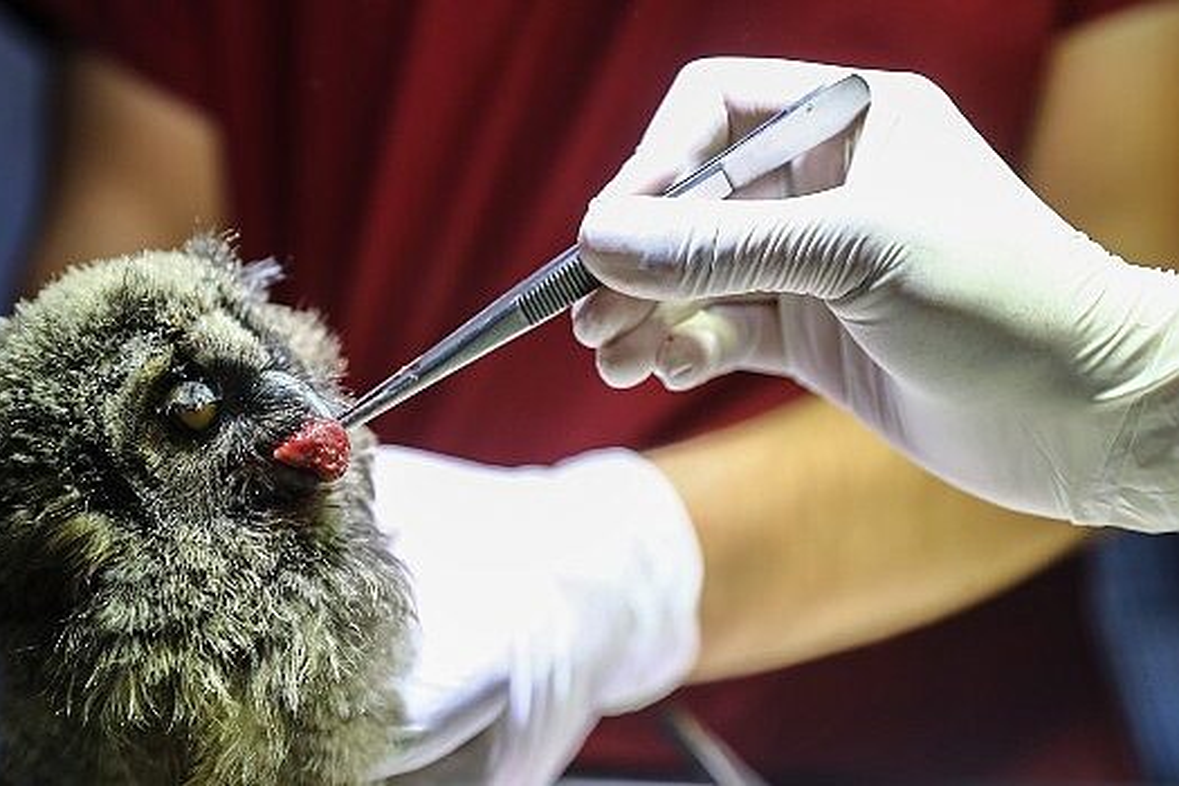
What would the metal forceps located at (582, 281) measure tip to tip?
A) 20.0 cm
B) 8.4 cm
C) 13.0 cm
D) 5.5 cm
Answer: C
